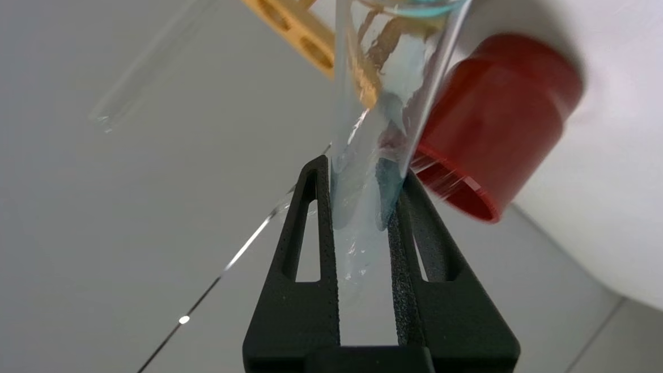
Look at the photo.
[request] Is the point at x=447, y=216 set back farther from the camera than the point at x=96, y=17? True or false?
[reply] True
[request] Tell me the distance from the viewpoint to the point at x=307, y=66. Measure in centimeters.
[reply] Around 39.9 centimeters
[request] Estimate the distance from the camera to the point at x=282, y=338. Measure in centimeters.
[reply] Around 7.0 centimeters
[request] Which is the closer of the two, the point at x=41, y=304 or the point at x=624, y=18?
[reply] The point at x=624, y=18
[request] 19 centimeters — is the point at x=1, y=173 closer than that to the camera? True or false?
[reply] False
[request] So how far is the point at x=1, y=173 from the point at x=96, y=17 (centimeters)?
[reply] Around 18.1 centimeters
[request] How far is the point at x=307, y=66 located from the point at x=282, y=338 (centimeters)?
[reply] Around 36.7 centimeters
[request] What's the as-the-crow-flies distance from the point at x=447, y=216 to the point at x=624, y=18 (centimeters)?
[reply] Around 29.9 centimeters
